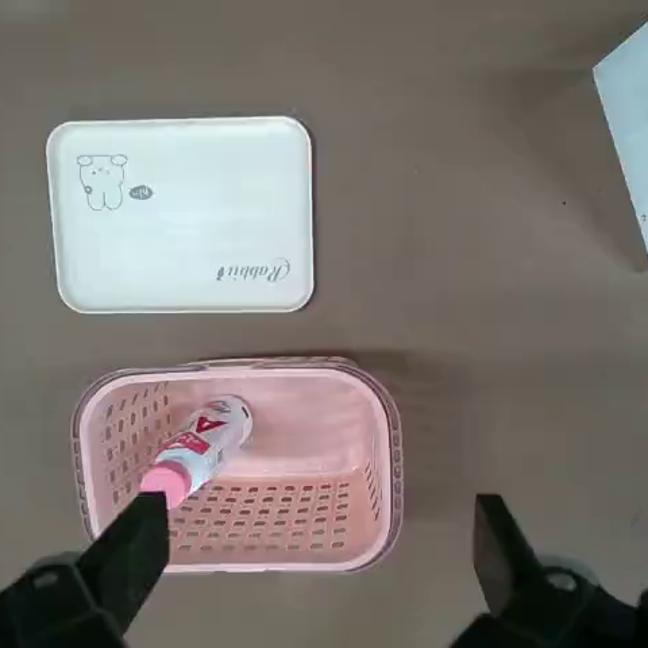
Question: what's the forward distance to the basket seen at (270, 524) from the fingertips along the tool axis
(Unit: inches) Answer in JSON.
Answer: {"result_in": 14.8}

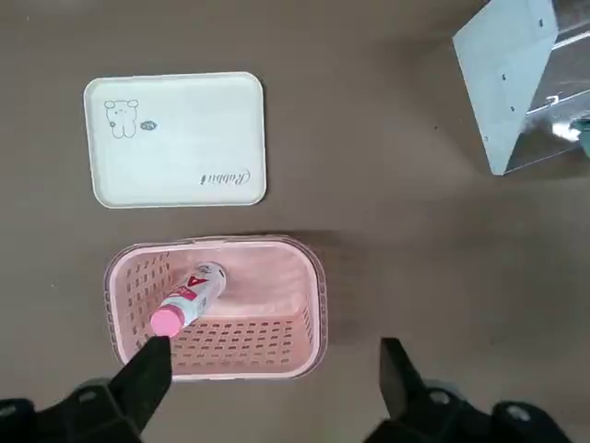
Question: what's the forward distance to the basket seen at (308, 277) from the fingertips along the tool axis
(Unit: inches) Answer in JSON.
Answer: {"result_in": 12.5}

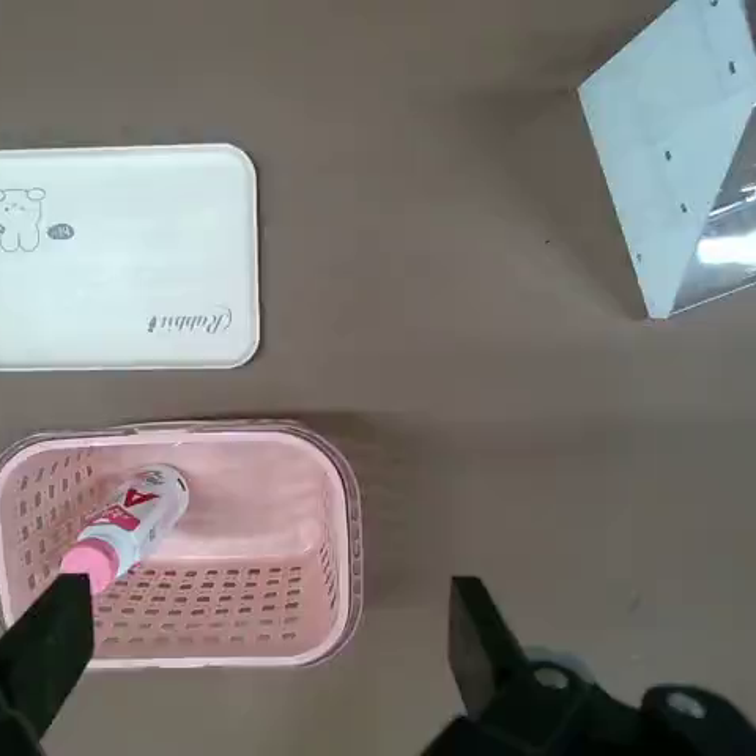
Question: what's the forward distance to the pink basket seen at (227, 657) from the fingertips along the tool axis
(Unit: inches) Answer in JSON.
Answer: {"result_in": 12.4}

